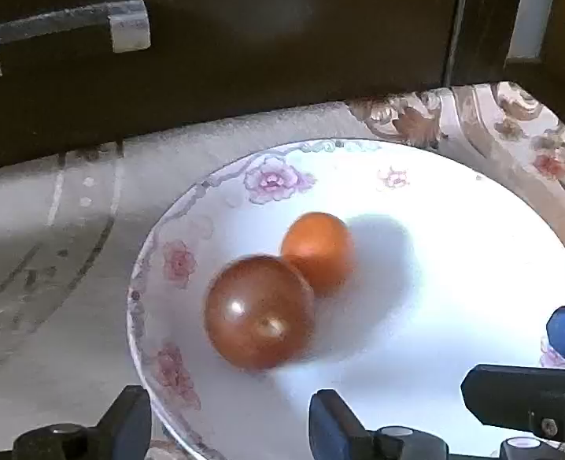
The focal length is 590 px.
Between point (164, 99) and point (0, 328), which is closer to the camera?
point (0, 328)

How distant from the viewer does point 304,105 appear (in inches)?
12.24

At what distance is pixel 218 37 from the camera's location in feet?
0.89

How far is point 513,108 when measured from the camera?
342 mm

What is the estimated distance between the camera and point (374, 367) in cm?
21.1

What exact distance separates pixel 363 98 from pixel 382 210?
8.9 centimetres

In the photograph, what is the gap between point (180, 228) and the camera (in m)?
0.23

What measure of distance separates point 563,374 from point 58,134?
0.24m

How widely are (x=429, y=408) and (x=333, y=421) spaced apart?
0.298ft

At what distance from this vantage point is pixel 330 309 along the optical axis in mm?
229

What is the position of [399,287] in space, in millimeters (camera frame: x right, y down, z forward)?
(48, 23, 237)

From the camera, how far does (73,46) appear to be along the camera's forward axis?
23.3 cm

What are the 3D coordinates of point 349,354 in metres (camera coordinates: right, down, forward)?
(0.026, 0.046, 0.215)

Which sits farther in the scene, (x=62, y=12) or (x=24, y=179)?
(x=24, y=179)

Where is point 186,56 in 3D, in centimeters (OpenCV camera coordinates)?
(-4.5, -8.4, 27.0)

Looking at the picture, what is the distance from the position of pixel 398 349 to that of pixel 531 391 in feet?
0.27

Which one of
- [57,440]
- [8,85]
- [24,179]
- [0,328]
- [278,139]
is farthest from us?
[278,139]

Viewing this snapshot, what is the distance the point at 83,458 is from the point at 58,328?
0.450 ft

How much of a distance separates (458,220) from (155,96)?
0.15 m

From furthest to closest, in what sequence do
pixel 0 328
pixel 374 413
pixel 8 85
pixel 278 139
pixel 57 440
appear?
pixel 278 139, pixel 8 85, pixel 0 328, pixel 374 413, pixel 57 440

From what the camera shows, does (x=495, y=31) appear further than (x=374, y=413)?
Yes

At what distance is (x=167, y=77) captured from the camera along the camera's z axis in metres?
0.27

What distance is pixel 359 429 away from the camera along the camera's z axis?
0.11 meters
